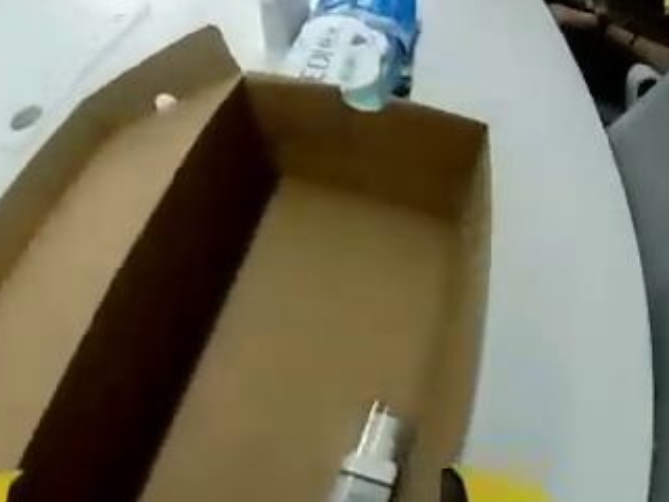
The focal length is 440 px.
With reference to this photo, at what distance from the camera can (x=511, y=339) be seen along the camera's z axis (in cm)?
27.2

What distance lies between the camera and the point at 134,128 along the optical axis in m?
0.311

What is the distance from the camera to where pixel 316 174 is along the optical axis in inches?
12.16

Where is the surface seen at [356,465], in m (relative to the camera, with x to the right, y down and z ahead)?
(0.015, 0.100, 0.194)

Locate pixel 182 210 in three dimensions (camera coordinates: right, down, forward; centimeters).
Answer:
(-7.7, -2.2, 21.7)

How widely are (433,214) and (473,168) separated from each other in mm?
54

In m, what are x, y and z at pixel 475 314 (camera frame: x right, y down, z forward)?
(0.063, 0.026, 0.186)

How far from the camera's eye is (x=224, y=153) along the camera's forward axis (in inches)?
9.84

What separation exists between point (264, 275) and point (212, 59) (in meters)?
0.143

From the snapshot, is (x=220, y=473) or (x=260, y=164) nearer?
(x=220, y=473)

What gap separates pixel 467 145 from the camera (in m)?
0.255

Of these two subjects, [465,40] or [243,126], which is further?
[465,40]

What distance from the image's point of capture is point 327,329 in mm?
261

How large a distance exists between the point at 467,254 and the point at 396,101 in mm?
94

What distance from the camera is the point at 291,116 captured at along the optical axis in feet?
0.889

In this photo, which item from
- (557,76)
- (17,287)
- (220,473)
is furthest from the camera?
(557,76)

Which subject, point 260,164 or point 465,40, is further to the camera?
point 465,40

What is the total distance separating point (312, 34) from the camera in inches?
13.00

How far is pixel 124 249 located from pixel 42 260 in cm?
11.9

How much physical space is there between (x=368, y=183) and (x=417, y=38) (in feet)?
0.872

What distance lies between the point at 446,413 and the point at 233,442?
11.5 centimetres

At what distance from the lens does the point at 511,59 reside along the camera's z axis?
0.467 metres

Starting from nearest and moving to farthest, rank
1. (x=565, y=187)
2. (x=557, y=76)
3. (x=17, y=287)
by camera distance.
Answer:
1. (x=17, y=287)
2. (x=565, y=187)
3. (x=557, y=76)
